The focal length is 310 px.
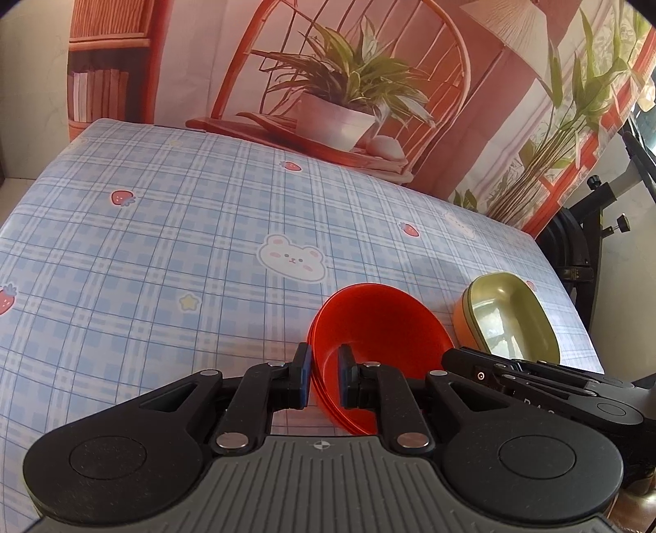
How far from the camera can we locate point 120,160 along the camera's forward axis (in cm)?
30.1

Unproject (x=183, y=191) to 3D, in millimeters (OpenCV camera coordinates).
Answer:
(-154, -95, 306)

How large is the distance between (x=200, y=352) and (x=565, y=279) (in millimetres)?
1016

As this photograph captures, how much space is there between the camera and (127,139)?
33.1 centimetres

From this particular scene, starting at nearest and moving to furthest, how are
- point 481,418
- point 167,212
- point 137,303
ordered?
1. point 481,418
2. point 137,303
3. point 167,212

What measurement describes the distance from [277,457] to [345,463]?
0.014 metres

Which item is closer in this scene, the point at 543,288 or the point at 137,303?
the point at 137,303

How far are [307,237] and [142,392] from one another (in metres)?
0.224

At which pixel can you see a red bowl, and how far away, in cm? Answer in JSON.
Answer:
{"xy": [379, 328], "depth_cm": 22.5}

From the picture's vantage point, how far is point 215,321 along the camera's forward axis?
230 millimetres

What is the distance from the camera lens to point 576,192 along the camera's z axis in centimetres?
74.4

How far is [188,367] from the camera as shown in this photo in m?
0.199

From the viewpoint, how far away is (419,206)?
1.574 ft

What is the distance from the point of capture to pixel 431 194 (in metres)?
0.683

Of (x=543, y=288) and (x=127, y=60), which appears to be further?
(x=543, y=288)

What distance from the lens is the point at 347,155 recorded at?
56.6 centimetres

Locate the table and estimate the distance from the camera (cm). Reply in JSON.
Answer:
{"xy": [164, 254], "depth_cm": 24.9}

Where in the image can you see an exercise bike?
(591,230)

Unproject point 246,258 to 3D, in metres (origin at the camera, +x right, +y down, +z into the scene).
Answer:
(-0.071, -0.017, 0.282)

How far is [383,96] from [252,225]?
14.34 inches
